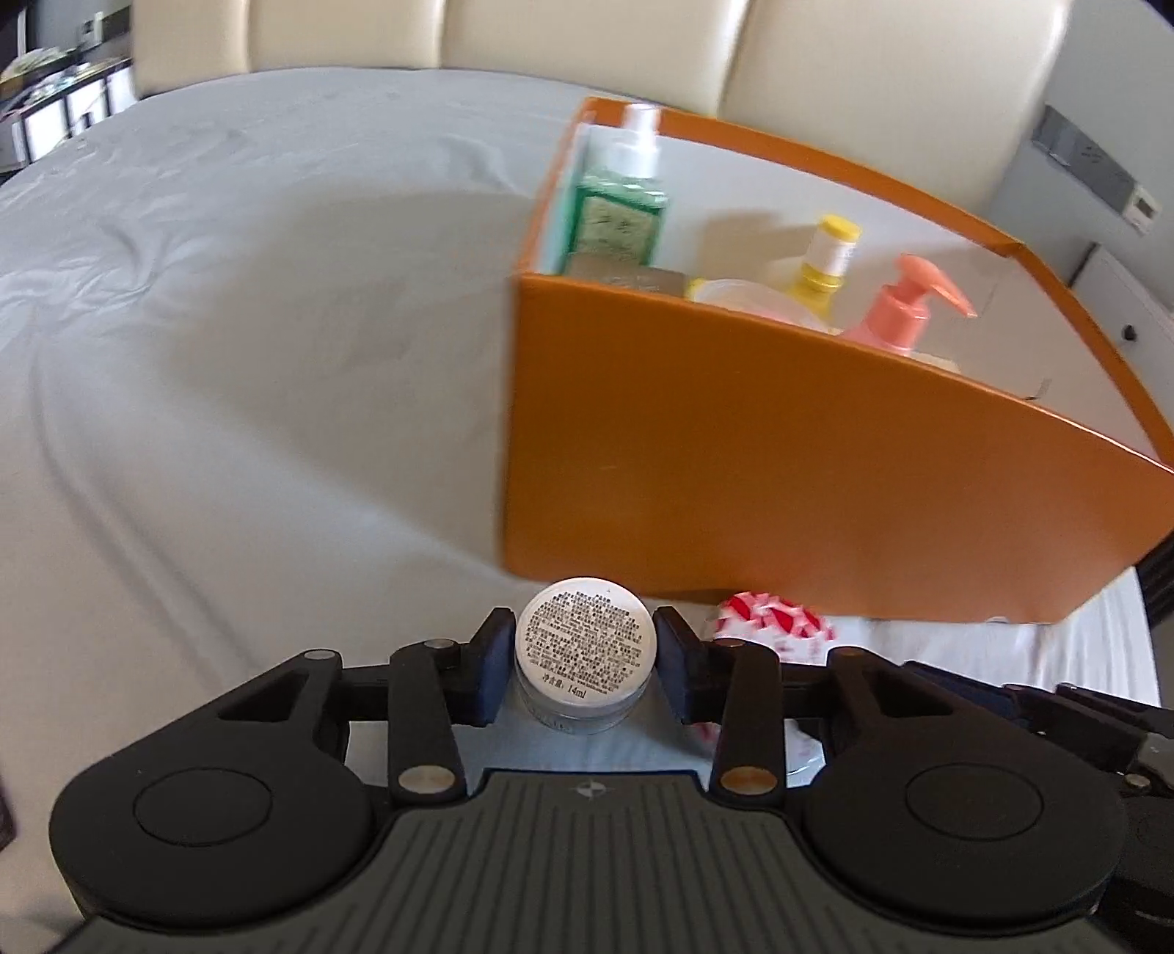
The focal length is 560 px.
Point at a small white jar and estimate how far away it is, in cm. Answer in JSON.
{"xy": [585, 643], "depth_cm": 13.0}
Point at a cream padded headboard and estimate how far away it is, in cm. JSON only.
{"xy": [923, 91], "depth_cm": 51.9}
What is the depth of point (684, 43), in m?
0.590
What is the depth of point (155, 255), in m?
0.283
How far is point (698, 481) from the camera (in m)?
0.145
